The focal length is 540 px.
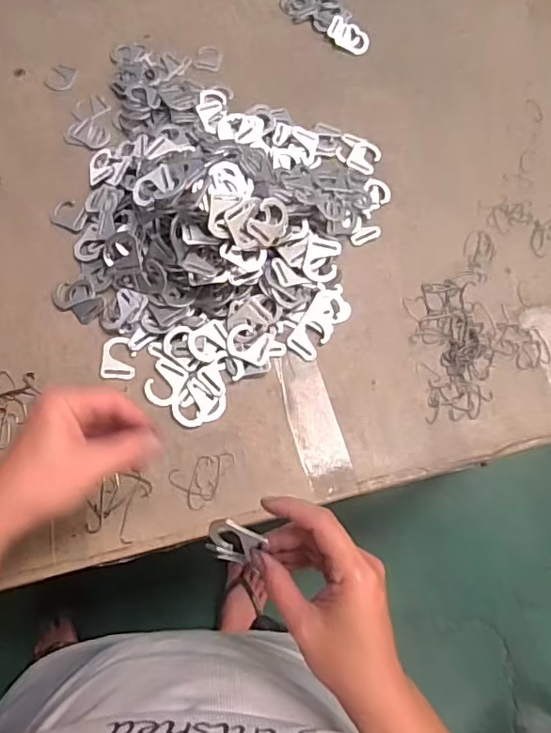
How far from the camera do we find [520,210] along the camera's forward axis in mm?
658

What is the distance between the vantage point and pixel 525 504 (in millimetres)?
1365

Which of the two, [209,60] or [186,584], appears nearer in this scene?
[209,60]

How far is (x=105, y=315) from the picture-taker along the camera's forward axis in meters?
0.545

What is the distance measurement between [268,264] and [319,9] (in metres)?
0.424

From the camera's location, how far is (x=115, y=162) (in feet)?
1.904

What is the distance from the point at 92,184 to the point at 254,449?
348 mm

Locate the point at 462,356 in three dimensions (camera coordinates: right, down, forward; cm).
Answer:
(19.1, -1.3, 58.9)

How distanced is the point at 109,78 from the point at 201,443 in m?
0.473

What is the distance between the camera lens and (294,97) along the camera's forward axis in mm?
668

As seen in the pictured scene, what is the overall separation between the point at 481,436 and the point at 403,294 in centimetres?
16.3

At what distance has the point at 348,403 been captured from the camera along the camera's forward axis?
561mm

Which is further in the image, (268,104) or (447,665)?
(447,665)

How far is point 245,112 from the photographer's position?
649 mm

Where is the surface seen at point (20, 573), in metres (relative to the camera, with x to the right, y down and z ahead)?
(-0.222, 0.178, 0.470)

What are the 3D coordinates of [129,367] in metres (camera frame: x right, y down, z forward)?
(-0.148, 0.001, 0.538)

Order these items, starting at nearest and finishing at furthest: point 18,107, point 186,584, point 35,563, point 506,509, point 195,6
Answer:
point 35,563, point 18,107, point 195,6, point 186,584, point 506,509

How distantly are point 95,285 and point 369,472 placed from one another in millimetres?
334

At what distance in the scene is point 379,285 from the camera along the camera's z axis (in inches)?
23.75

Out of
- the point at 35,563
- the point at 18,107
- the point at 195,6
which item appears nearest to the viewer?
the point at 35,563

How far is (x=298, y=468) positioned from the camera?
0.535 meters

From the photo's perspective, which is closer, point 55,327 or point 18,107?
point 55,327

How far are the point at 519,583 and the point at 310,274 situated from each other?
110.2cm
